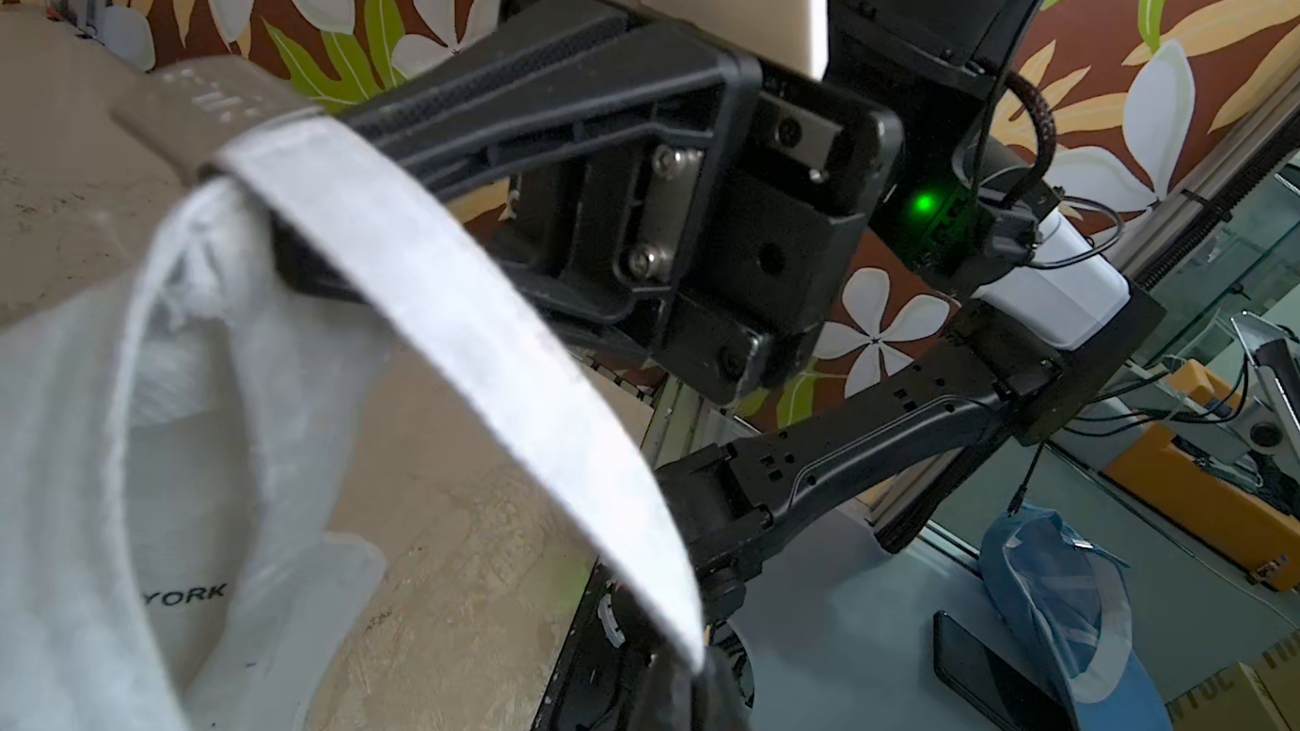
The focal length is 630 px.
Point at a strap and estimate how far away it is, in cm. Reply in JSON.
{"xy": [360, 209], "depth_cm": 7.5}
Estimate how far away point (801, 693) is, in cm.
51.1
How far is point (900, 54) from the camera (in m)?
0.185
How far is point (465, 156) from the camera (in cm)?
10.5
